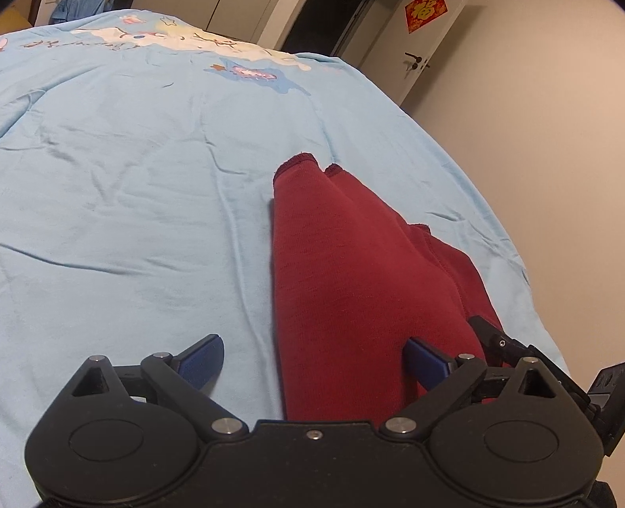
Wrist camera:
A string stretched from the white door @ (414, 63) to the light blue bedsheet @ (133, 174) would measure 2245 millimetres.
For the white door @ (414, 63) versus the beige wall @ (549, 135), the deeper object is the white door.
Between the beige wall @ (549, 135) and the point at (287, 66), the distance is 1382 millimetres.
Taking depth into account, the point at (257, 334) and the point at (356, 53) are 4065 millimetres apart.
